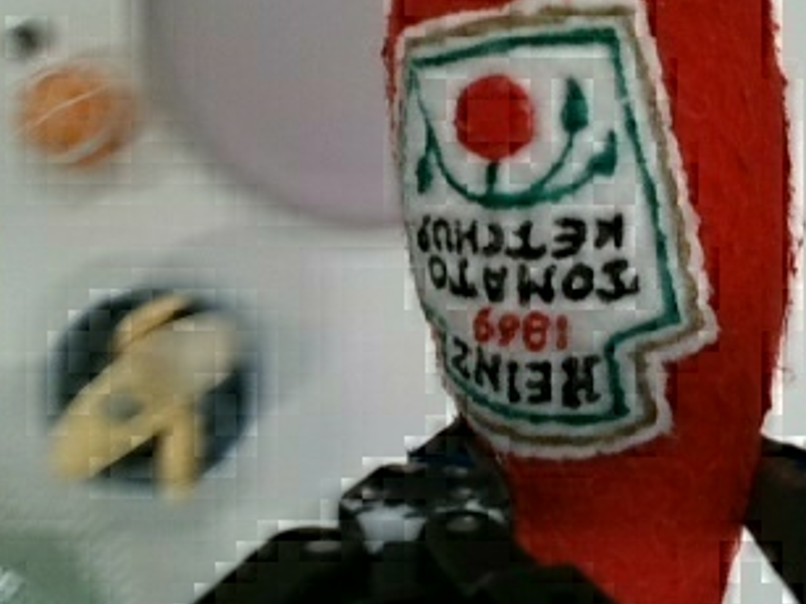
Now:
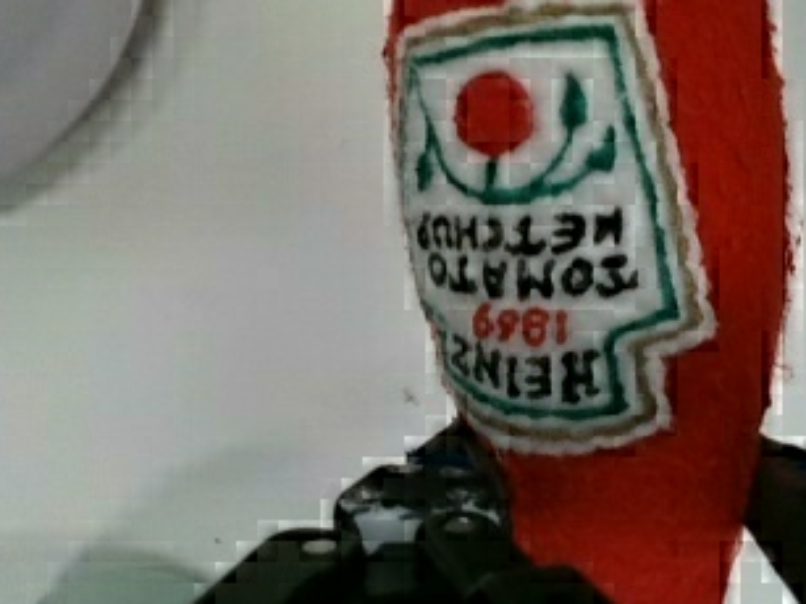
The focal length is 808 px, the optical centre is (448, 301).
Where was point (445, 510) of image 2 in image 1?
on the gripper
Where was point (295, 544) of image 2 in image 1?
on the gripper
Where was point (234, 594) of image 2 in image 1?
on the gripper
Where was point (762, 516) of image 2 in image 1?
on the gripper
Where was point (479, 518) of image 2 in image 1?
on the gripper
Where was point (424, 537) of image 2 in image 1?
on the gripper
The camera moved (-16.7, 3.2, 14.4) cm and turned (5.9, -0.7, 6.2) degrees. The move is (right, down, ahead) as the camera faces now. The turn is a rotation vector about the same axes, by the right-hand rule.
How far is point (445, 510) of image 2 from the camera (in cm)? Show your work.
Match in image 1: it moves with the camera, so can't triangulate
Depth by eye ≈ 11.5 cm
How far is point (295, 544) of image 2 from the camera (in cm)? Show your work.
Match in image 1: it moves with the camera, so can't triangulate
Depth by eye ≈ 10.5 cm
